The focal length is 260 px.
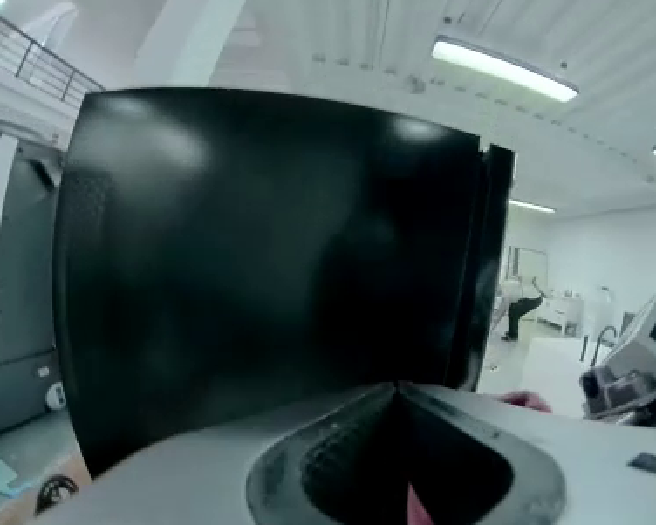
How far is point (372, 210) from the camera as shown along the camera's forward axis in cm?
17.0

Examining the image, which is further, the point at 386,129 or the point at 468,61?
the point at 468,61

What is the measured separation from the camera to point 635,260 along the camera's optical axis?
2662 mm

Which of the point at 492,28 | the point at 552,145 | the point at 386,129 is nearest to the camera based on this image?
the point at 386,129

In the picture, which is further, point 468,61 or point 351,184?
point 468,61

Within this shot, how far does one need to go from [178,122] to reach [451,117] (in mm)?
3505

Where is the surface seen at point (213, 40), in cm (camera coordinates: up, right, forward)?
(92.1, -53.6, 91.7)

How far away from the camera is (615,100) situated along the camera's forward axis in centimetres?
125.8

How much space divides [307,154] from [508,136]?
3.79m

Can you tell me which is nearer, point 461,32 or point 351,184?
point 351,184

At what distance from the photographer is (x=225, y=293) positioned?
18.4 centimetres

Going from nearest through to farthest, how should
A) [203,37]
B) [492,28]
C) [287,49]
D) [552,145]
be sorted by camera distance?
1. [203,37]
2. [492,28]
3. [287,49]
4. [552,145]

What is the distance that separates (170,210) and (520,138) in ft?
12.56

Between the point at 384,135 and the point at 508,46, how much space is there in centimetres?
241.8

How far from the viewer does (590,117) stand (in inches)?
65.20

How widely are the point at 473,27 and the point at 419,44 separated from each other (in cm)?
50.6

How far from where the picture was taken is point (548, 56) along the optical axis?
127.1 centimetres

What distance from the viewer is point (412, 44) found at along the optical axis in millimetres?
1772

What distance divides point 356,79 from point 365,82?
9.7 centimetres

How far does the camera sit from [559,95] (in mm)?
1301

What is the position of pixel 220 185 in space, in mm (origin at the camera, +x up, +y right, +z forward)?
(51, -74, 177)

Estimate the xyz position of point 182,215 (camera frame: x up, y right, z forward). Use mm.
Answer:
(32, -104, 181)

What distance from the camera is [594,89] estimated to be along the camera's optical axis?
1306mm
